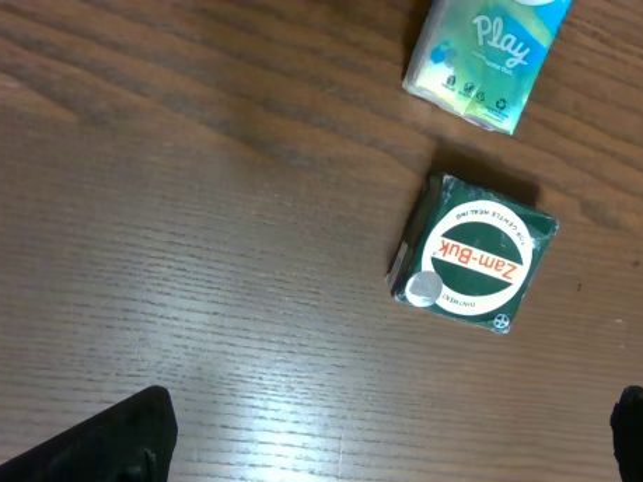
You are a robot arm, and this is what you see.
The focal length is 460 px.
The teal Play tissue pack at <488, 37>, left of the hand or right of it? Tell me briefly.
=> The teal Play tissue pack at <488, 37>? right.
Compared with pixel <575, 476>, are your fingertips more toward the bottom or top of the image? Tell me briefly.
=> The fingertips are closer to the top edge than pixel <575, 476>.
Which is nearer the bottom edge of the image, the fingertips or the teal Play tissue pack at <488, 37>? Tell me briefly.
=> The fingertips are closer to the bottom edge than the teal Play tissue pack at <488, 37>.
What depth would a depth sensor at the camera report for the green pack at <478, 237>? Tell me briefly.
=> Depth: 20.6 centimeters.
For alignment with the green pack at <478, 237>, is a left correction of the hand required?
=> No.
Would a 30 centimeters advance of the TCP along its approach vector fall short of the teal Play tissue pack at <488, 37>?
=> No.
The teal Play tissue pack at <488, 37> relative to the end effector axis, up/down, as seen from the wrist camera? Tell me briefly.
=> It's 7.0 centimeters up.
